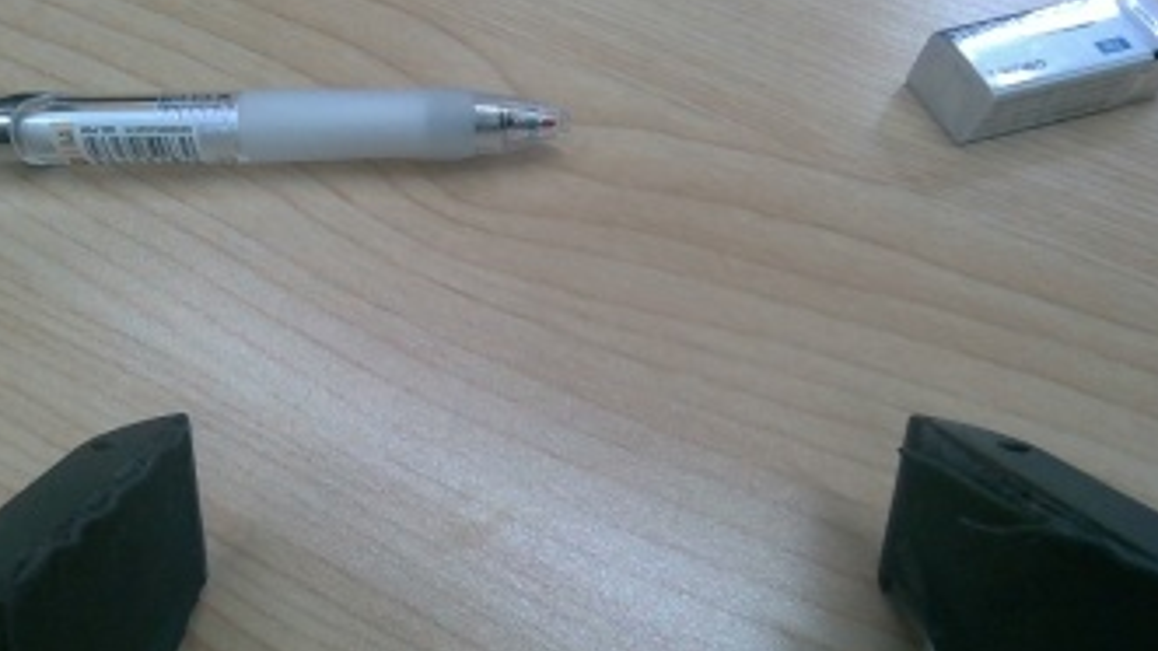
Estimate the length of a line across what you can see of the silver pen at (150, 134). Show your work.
Real size ≈ 1.1 cm
Edges: (150, 97), (150, 164)
Apparent size = 164 - 97 = 67 px
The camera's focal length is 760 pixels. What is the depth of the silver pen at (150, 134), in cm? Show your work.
Depth = focal length · real size / apparent size = 760 · 1.1 / 67 = 12.5 cm
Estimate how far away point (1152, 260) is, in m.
0.12
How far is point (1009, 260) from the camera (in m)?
0.12
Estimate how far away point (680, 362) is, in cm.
11.3
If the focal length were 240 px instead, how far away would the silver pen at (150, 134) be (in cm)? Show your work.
Depth = focal length · real size / apparent size = 240 · 1.1 / 67 = 3.9 cm
